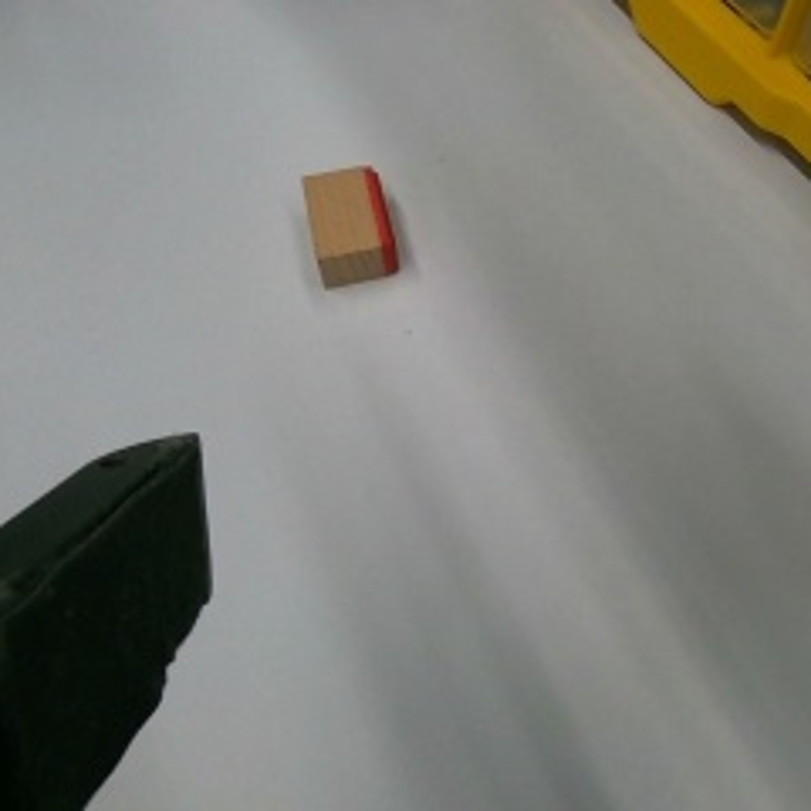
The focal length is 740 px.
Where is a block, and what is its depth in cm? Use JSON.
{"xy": [346, 228], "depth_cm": 22.8}
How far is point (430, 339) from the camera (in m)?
0.227
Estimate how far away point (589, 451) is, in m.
0.210
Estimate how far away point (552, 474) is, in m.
0.206
